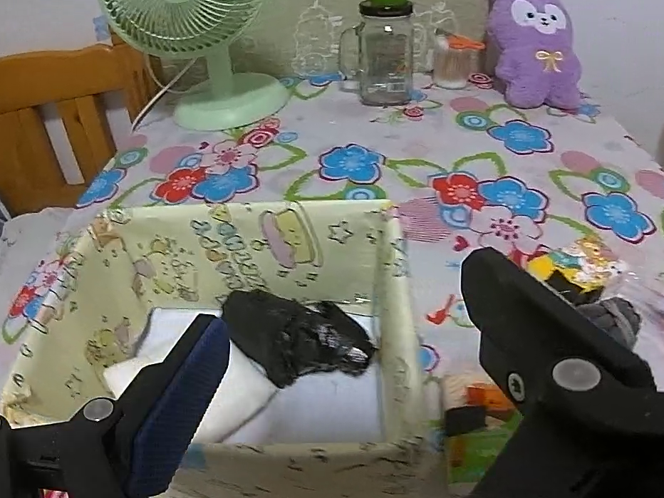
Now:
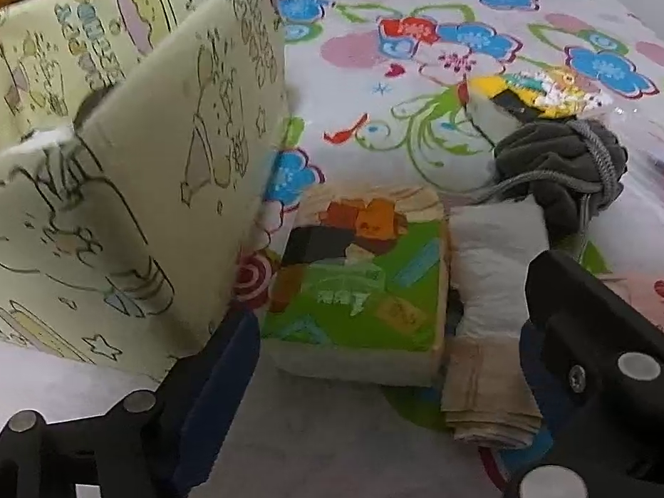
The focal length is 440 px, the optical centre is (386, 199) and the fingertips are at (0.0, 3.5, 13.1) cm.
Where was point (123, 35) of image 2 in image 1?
[266, 252]
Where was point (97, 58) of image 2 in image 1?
[236, 265]
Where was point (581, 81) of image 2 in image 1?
[604, 250]
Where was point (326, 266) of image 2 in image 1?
[478, 433]
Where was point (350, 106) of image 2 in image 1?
[437, 284]
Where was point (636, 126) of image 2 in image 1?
[645, 287]
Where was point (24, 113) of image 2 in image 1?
[146, 295]
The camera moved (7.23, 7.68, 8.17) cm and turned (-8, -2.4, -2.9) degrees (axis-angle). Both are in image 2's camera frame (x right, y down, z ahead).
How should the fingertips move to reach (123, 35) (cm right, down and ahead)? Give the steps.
Match in image 1: (266, 252)
Lens distortion: too large to triangulate
Depth ≈ 18.6 cm
Right of the camera ≈ -13.6 cm
Down from the camera ≈ -8.5 cm
From the fingertips = (right, down, depth) - fingertips = (-13.6, -8.5, 18.6) - (0.0, 3.5, 13.1) = (-13.6, -12.0, 5.5) cm
Between the fingers? no
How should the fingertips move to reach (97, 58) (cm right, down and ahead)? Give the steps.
Match in image 1: (236, 265)
Lens distortion: too large to triangulate
Depth ≈ 19.2 cm
Right of the camera ≈ -15.7 cm
Down from the camera ≈ -7.7 cm
From the fingertips = (right, down, depth) - fingertips = (-15.7, -7.7, 19.2) - (0.0, 3.5, 13.1) = (-15.7, -11.2, 6.1) cm
Between the fingers? no
